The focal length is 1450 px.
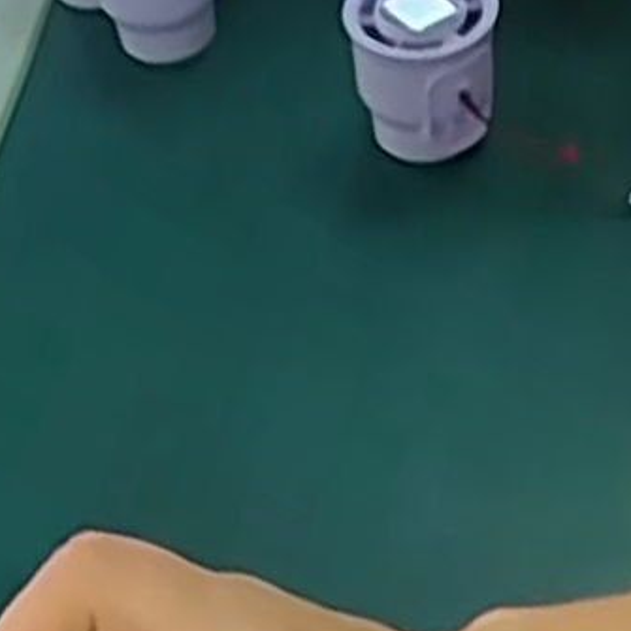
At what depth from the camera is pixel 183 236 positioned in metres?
0.54

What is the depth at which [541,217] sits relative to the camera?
52.4 centimetres

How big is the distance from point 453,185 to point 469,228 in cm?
2.0

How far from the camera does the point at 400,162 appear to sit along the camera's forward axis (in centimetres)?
54.7

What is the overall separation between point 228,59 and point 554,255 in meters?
0.17

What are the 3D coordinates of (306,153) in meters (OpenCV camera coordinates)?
(-0.004, -0.062, 0.559)

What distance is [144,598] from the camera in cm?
26.7

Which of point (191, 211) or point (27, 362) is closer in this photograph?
point (27, 362)

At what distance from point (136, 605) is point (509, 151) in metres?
0.31

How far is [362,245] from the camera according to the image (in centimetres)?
53.4

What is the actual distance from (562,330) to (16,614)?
0.946ft

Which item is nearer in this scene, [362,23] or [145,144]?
[362,23]

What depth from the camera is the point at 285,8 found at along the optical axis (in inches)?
23.88

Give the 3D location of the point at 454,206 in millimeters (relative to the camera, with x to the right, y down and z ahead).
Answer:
(51, -40, 532)

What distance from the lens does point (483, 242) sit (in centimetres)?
52.6

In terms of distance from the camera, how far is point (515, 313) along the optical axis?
1.684 ft

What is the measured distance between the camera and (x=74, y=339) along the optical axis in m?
0.51

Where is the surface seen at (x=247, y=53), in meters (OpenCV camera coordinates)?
(-0.028, -0.107, 0.601)

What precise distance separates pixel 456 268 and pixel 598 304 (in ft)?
0.17

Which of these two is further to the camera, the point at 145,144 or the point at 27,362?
the point at 145,144

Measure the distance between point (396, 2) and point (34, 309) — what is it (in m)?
0.17
